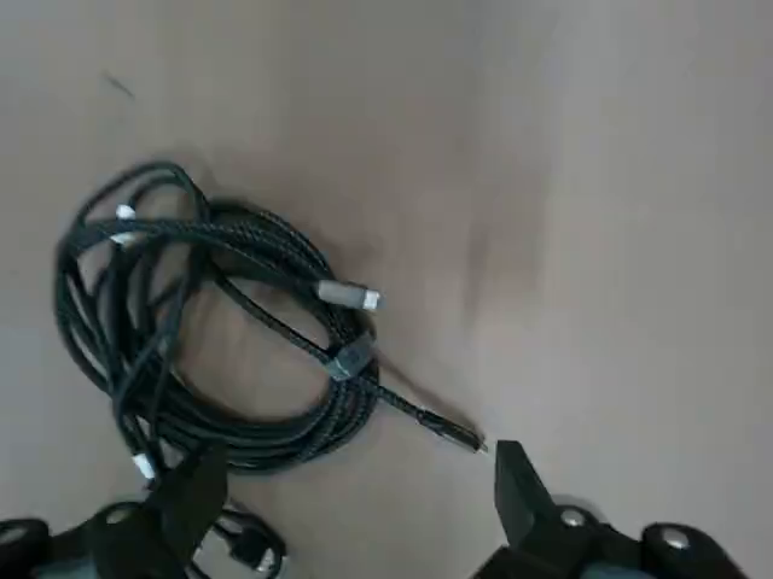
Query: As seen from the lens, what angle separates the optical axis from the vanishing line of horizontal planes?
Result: 77 deg.
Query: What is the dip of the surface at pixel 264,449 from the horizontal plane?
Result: 7 deg.
